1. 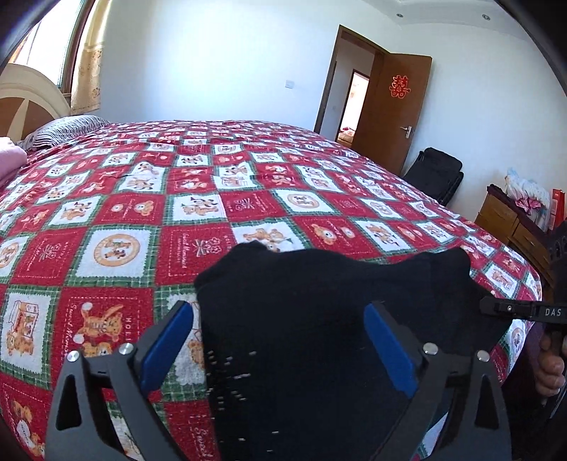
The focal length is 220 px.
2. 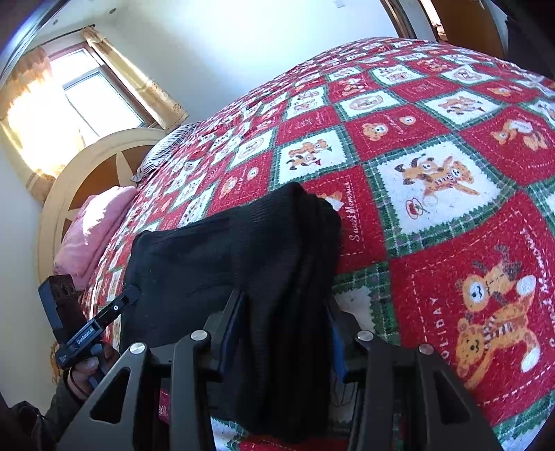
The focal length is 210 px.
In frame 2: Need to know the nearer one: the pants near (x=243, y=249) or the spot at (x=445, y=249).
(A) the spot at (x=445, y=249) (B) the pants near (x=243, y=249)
(A) the spot at (x=445, y=249)
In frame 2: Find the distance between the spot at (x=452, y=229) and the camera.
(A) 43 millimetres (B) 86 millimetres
(B) 86 millimetres
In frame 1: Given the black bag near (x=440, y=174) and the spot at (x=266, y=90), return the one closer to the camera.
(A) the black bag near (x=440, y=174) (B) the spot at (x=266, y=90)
(A) the black bag near (x=440, y=174)
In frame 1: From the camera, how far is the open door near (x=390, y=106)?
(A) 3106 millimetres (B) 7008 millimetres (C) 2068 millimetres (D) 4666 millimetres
(C) 2068 millimetres
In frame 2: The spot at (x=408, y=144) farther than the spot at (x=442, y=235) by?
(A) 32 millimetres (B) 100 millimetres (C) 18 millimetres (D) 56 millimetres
(D) 56 millimetres
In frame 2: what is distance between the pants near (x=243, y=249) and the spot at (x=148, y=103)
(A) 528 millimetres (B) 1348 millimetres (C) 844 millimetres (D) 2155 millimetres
(D) 2155 millimetres
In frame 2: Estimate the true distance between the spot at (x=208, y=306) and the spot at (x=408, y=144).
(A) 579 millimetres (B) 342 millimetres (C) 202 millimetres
(C) 202 millimetres
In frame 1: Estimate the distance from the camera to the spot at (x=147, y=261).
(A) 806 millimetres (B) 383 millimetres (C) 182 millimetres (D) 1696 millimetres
(C) 182 millimetres
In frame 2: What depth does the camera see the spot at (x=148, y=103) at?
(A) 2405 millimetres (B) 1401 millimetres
(B) 1401 millimetres
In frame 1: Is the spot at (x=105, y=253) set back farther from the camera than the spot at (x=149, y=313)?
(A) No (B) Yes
(B) Yes
